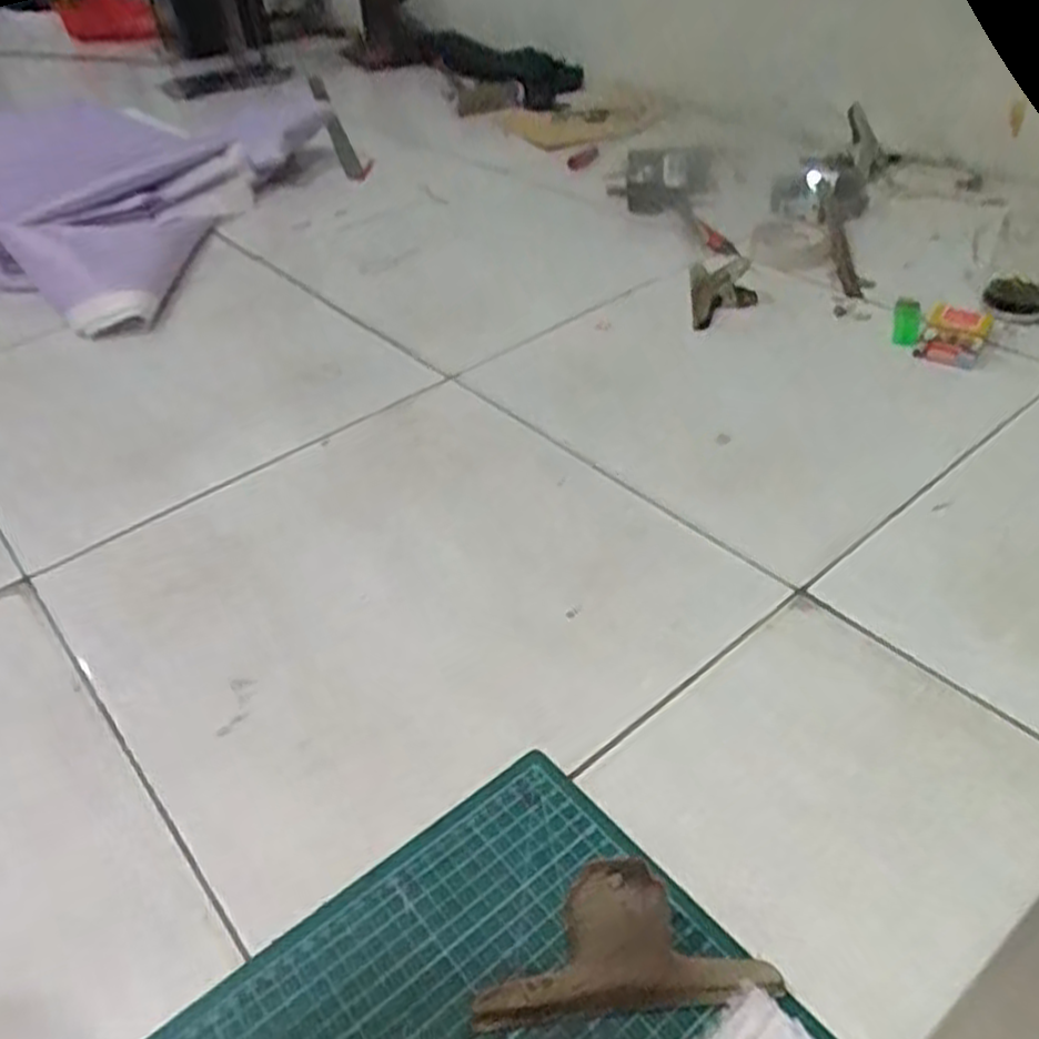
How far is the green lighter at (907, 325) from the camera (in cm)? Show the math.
Opposite edges: (909, 298), (906, 347)
Physical size ≈ 4.8 cm
Size in pixels = √((909 − 906)² + (347 − 298)²) = 49 px
Focal length ≈ 860 px
Distance = focal length × physical size ÷ size in pixels = 860 × 4.8 ÷ 49 = 84.2 cm
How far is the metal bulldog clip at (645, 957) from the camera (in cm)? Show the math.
Opposite edges: (472, 1012), (784, 979)
Physical size ≈ 14.6 cm
Size in pixels = √((784 − 472)² + (1012 − 979)²) = 314 px
Distance = focal length × physical size ÷ size in pixels = 860 × 14.6 ÷ 314 = 40.0 cm
